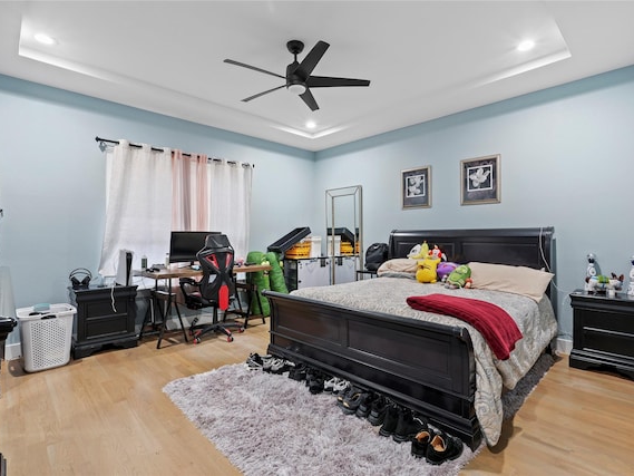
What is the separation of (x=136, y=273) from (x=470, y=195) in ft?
13.3

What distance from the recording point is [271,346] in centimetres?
341

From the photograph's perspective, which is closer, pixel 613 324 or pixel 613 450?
pixel 613 450

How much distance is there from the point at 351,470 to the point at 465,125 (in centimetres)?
398

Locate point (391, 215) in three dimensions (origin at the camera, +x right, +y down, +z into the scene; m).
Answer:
(1.11, -0.33, 5.14)

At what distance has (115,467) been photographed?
6.17 feet

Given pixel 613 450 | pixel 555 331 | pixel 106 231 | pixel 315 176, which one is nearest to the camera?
pixel 613 450

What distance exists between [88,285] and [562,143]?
512 cm

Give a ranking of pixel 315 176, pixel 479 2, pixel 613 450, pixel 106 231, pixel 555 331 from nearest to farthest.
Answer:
pixel 613 450 → pixel 479 2 → pixel 555 331 → pixel 106 231 → pixel 315 176

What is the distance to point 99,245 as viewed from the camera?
410 centimetres

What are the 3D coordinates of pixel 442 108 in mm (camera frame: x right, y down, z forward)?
(1565, -1601, 4290)

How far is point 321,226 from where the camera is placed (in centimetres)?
624

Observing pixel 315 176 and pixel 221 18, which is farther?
pixel 315 176

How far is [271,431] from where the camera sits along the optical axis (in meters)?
2.13

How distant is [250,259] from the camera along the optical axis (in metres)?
5.24

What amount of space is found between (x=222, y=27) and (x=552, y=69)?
301 cm

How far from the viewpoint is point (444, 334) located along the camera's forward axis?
82.0 inches

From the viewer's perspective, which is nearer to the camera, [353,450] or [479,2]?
[353,450]

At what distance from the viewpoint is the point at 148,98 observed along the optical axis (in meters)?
4.08

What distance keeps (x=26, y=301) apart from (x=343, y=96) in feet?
13.1

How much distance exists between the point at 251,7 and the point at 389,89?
1.88 metres

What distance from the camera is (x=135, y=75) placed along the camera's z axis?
12.1 ft

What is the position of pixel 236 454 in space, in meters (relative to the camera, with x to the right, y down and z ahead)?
(-0.43, 1.18, 1.94)
